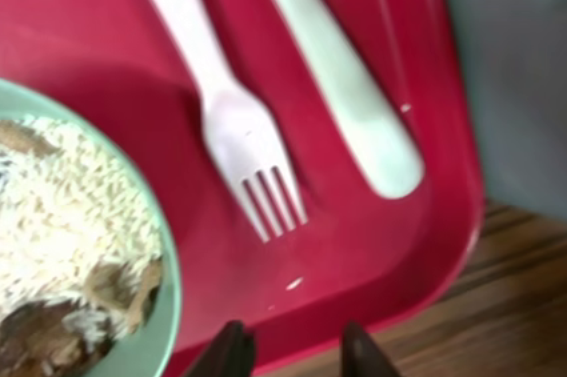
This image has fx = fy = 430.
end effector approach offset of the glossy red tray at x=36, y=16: 8.6 cm
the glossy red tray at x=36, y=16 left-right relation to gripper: left
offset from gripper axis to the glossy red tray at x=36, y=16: left 8.8 cm, then up 6.1 cm
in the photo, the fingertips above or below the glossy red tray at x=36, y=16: below
